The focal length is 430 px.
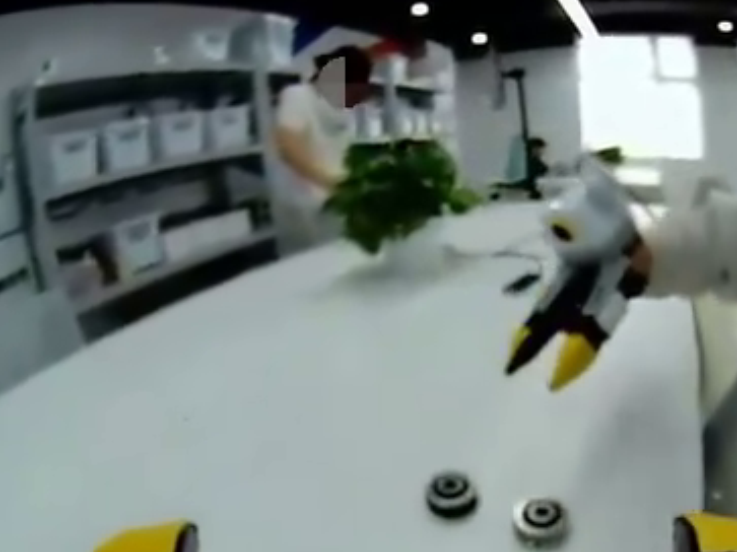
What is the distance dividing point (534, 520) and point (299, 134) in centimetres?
161.1

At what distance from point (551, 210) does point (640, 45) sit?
18.231 ft

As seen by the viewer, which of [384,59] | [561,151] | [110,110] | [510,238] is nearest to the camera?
[510,238]

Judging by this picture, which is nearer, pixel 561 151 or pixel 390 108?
pixel 390 108

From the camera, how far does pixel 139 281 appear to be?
6.792ft

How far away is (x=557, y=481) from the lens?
1.017 feet

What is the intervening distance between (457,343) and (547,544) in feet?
1.22

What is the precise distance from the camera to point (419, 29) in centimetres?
454.9

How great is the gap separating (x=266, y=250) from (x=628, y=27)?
194.32 inches

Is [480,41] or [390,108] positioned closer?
[390,108]

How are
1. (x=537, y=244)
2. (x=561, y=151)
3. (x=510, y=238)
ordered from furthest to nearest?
(x=561, y=151) > (x=510, y=238) > (x=537, y=244)

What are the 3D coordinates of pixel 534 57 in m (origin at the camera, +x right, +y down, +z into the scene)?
(2.060, -2.948, 4.872)

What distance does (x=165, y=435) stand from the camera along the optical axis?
482mm

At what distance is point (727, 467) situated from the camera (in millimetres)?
268

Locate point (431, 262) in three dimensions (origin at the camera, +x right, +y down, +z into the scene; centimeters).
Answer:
(14.6, -3.2, 100.1)

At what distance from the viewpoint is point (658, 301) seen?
24.76 inches

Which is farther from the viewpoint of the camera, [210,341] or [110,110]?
[110,110]

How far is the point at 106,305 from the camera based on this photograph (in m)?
2.33

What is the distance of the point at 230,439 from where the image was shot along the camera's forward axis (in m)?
0.46

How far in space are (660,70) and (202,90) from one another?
4.93 m

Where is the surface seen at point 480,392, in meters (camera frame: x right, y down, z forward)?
(0.128, 0.134, 0.472)

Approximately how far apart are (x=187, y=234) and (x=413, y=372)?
7.573 ft

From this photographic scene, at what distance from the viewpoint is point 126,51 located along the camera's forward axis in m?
2.31
